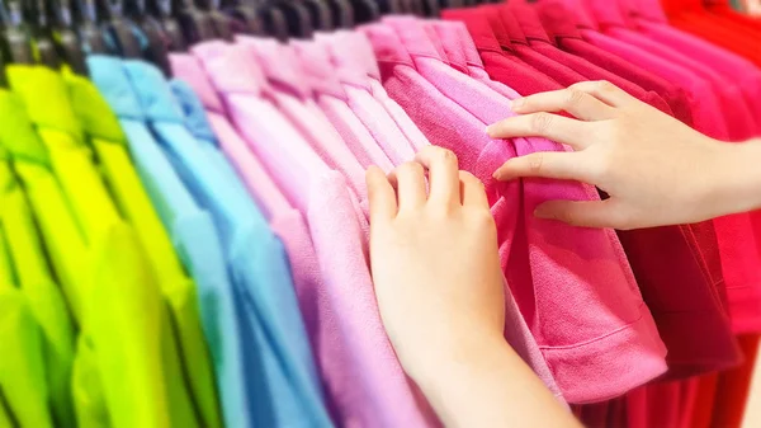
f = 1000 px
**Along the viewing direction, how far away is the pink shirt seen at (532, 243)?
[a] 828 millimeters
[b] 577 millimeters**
a

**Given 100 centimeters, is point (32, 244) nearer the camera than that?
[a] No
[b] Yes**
b

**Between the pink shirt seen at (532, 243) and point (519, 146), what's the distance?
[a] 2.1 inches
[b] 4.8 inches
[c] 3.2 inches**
c

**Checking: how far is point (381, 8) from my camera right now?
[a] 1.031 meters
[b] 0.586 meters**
a

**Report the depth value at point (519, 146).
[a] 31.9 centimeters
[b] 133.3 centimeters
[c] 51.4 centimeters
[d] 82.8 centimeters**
d

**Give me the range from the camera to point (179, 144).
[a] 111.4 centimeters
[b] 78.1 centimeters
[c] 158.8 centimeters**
b

